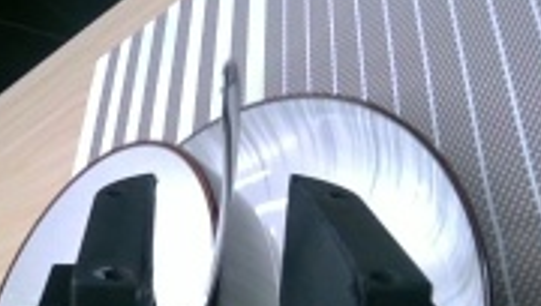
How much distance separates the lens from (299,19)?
319 millimetres

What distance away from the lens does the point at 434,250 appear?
19.9 centimetres

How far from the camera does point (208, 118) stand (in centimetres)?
32.6

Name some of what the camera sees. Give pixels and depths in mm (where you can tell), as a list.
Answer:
- white bowl [419,202]: 205 mm
- metal spoon [232,124]
- white plate [46,256]

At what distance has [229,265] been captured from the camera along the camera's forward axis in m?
0.16

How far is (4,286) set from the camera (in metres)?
0.22

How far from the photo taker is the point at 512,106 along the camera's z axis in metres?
0.22

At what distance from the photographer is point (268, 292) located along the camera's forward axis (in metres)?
0.17

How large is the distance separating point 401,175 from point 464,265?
0.132 ft

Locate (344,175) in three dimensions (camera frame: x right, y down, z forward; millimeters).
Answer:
(24, 8, 234)

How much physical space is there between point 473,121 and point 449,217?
5.2cm

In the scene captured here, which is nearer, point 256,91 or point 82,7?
point 256,91

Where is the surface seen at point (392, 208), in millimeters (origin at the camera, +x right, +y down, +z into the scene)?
(38, 18, 217)

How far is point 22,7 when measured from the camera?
1.56 m

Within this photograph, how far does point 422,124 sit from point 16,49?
5.115 feet

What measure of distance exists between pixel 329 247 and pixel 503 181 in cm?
13.8

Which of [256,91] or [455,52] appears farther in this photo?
[256,91]
